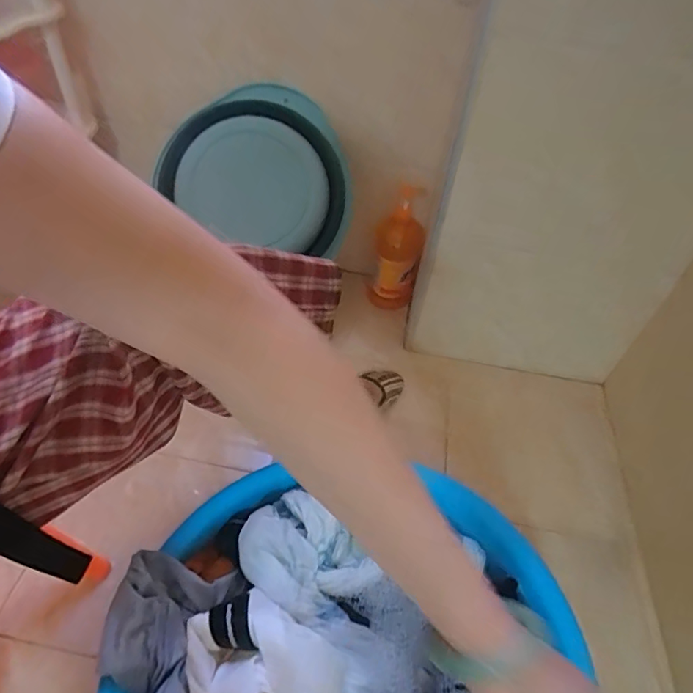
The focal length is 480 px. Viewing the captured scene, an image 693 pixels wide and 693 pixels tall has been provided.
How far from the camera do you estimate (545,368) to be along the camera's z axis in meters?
1.009

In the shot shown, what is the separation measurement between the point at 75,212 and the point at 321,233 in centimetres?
81.2

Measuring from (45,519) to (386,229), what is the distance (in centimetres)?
78.3

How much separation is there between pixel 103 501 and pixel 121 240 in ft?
2.307

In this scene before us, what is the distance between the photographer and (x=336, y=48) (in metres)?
0.914

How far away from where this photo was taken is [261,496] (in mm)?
621

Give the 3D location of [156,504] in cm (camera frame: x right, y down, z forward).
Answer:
(-31.1, 25.9, 78.6)

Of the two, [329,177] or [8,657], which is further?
[329,177]

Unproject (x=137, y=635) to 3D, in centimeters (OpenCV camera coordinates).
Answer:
(-21.3, 29.4, 48.6)

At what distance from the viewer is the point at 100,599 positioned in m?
0.669

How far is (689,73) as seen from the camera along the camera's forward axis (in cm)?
64.3

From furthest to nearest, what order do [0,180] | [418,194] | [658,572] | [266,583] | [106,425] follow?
1. [418,194]
2. [658,572]
3. [266,583]
4. [106,425]
5. [0,180]

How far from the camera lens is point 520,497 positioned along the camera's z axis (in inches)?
33.14

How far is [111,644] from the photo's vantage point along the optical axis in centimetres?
46.8

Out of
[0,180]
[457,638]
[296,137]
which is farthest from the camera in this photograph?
[296,137]

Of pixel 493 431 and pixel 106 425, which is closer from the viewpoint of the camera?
pixel 106 425

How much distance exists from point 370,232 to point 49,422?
0.753 meters

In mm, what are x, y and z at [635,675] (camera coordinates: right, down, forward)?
(405, 462, 674)

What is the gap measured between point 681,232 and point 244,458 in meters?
0.850

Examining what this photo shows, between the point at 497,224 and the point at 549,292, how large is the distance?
0.175 meters

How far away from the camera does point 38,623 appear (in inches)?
25.41

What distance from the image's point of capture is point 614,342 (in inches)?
37.52

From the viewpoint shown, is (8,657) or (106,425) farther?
(8,657)
